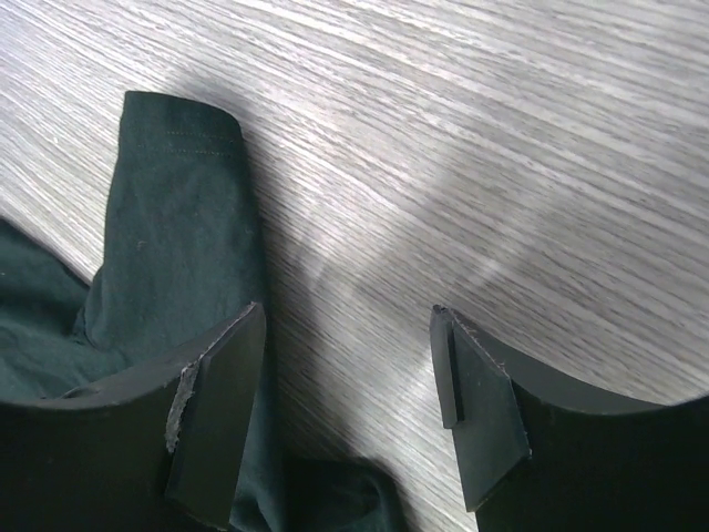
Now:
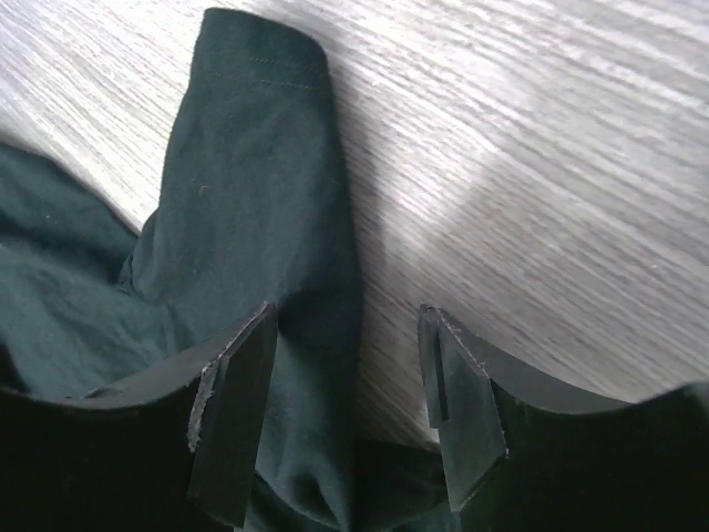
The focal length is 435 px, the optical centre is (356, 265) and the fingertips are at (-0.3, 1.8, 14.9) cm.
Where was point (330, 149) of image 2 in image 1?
[243, 204]
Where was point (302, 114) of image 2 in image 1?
[217, 176]
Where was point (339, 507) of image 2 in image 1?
[276, 524]
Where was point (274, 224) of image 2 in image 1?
[204, 274]
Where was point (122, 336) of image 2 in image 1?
[81, 382]
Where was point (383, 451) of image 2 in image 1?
[319, 468]
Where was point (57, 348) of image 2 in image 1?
[19, 395]
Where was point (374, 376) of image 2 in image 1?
[307, 401]
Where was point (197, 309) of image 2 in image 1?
[146, 353]
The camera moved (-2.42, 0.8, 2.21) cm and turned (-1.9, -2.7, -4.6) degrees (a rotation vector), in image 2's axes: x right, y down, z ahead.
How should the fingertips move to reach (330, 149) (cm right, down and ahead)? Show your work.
Match in image 1: (243, 204)
Lens distortion: small
Without the rotation = (243, 204) rotated by (1.9, 2.7, 4.6) degrees = (270, 182)
Disparity in x = 270 − 330 = -60 px
Pixels from centre = 270 − 356 = -86 px
Depth = (focal length × move right − pixels from centre × move ahead) ÷ disparity = (435 × (-2.42) − (-86) × 2.21) ÷ (-60) = (-1052.7 − (-190.06)) ÷ (-60) = -862.64 ÷ (-60) = 14.4 cm
Right of the camera = (x − centre x) × depth ÷ focal length = (330 − 356) × 14.4 ÷ 435 = -0.9 cm
Down from the camera = (y − centre y) × depth ÷ focal length = (149 − 265) × 14.4 ÷ 435 = -3.8 cm
Offset = (right, down, depth) − fingertips = (-0.9, -3.8, 14.4) − (-0.3, 1.8, 14.9) = (-0.6, -5.6, -0.5) cm
Between the fingers? no
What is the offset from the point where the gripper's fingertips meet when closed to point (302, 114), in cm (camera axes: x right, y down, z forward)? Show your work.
Match in image 1: (217, 176)
Lens distortion: small
Without the rotation = (217, 176) rotated by (1.9, 2.7, 4.6) degrees = (246, 152)
Disparity in x = 246 − 302 = -56 px
Pixels from centre = 246 − 356 = -110 px
Depth = (focal length × move right − pixels from centre × move ahead) ÷ disparity = (435 × (-2.42) − (-110) × 2.21) ÷ (-56) = (-1052.7 − (-243.1)) ÷ (-56) = -809.6 ÷ (-56) = 14.5 cm
Right of the camera = (x − centre x) × depth ÷ focal length = (302 − 356) × 14.5 ÷ 435 = -1.8 cm
Down from the camera = (y − centre y) × depth ÷ focal length = (114 − 265) × 14.5 ÷ 435 = -5.0 cm
Offset = (right, down, depth) − fingertips = (-1.8, -5.0, 14.5) − (-0.3, 1.8, 14.9) = (-1.5, -6.8, -0.4) cm
Between the fingers? no
